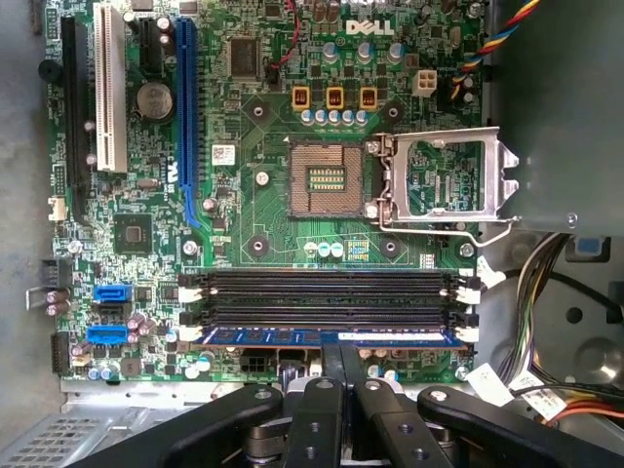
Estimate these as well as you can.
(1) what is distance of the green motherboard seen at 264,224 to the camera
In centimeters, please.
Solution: 21.9 cm
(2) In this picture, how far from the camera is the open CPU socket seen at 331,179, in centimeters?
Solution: 21.6 cm
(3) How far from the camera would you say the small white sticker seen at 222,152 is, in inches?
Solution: 8.5 in
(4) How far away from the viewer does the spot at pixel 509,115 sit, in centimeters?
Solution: 20.0 cm
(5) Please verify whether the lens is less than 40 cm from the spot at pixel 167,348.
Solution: yes
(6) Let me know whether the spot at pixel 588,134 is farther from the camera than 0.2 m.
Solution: no
